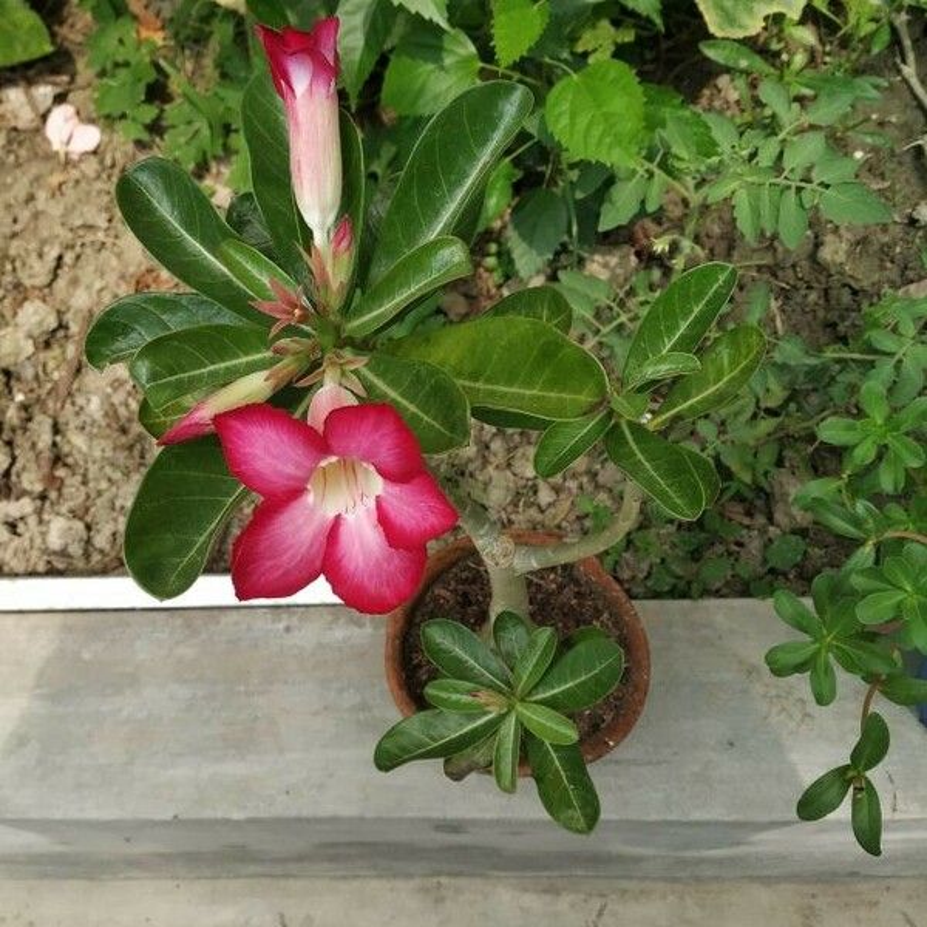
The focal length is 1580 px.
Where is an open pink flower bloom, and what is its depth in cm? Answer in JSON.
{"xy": [332, 502], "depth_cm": 54.9}
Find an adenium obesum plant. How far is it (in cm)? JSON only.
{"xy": [396, 402], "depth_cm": 54.0}
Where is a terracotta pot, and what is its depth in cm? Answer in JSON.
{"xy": [600, 578], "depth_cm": 80.7}
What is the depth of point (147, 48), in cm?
102.8
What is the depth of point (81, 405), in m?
0.962
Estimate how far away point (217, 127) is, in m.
0.998
